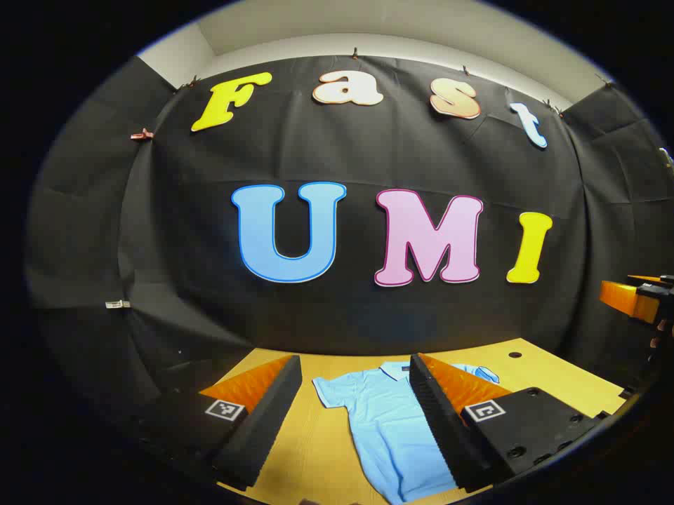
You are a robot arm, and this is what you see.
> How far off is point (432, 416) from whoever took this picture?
Approximately 74 millimetres.
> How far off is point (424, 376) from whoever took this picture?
Approximately 103 millimetres.
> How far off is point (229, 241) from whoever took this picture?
Approximately 594 millimetres.
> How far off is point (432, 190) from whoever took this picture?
Approximately 594 millimetres.
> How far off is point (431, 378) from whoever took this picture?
Approximately 99 millimetres.
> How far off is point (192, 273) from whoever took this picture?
Approximately 605 millimetres.
